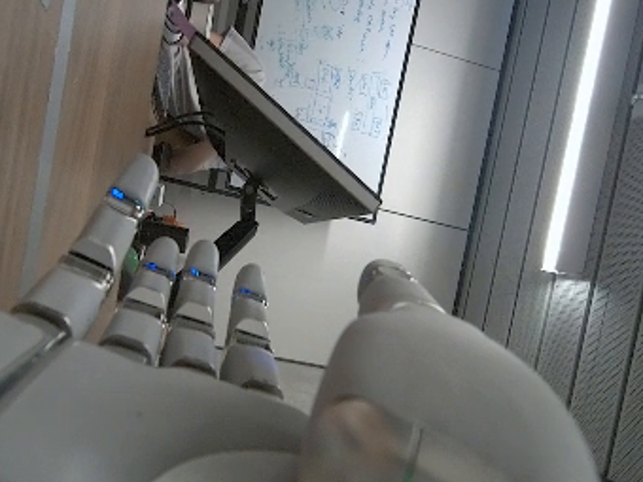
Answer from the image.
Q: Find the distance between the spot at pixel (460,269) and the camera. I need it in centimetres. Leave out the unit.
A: 252
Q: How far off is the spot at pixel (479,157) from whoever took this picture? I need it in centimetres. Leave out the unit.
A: 252
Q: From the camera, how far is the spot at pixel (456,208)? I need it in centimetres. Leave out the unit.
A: 250
